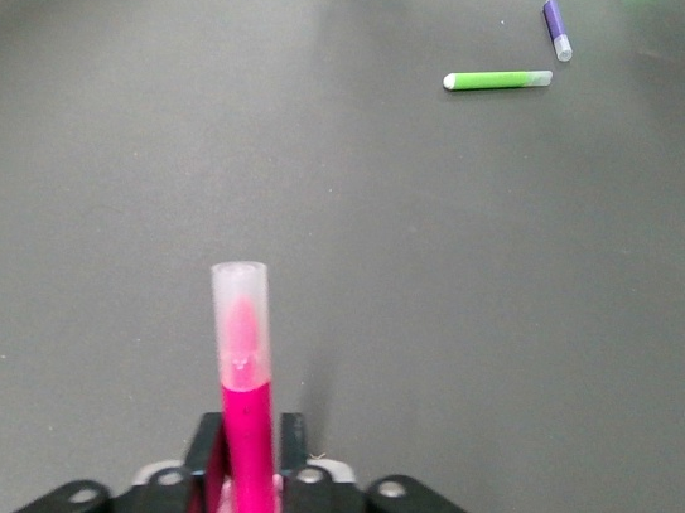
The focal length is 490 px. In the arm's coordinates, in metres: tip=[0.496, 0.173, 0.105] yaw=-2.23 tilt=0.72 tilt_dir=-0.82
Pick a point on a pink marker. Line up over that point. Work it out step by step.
Pink marker: pixel (240, 282)
Going straight down, the gripper lands at: (254, 463)
Error right in the picture: about -0.010 m
Error up in the picture: about 0.035 m
Picture right, in the arm's axes = (cos(yaw), sin(yaw)) = (cos(-2.23), sin(-2.23)) = (-0.612, -0.790)
Picture up, in the arm's axes = (-sin(yaw), cos(yaw)) = (0.790, -0.612)
Move = error right * picture right + error up * picture up = -0.010 * (-0.612, -0.790) + 0.035 * (0.790, -0.612) = (0.034, -0.014) m
Target = tip + move = (0.496, 0.173) + (0.034, -0.014) = (0.530, 0.159) m
Length of the move = sqrt(0.034^2 + (-0.014)^2) = 0.037 m
Lined up already (within 0.02 m)? 0.037 >= 0.02, so no
